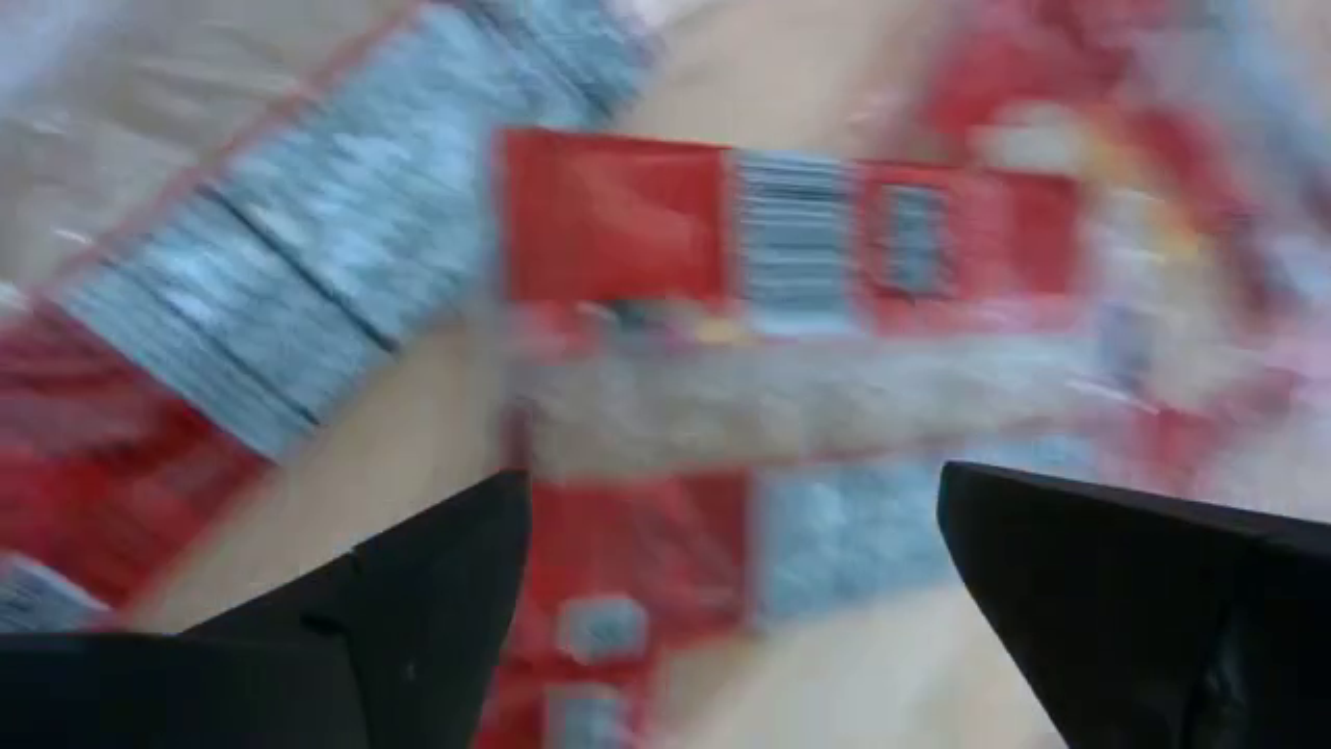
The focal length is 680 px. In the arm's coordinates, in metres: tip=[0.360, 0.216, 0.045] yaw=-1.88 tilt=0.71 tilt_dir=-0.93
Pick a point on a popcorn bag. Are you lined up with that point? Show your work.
Popcorn bag: pixel (192, 350)
Spot straight below the gripper: (647, 505)
Offset right in the image ~ -0.081 m
Offset up in the image ~ 0.023 m
Image right, in the arm's axes = (cos(yaw), sin(yaw)) = (cos(-1.88), sin(-1.88)) = (-0.304, -0.953)
Image up, in the arm's axes = (-sin(yaw), cos(yaw)) = (0.953, -0.304)
Move = offset right * image right + offset up * image up = -0.081 * (-0.304, -0.953) + 0.023 * (0.953, -0.304) = (0.047, 0.070) m
Goal = tip + move = (0.360, 0.216) + (0.047, 0.070) = (0.407, 0.286) m
Length of the move = sqrt(0.047**2 + 0.070**2) = 0.084 m
Lined up (within 0.02 m)? 0.084 >= 0.02, so no
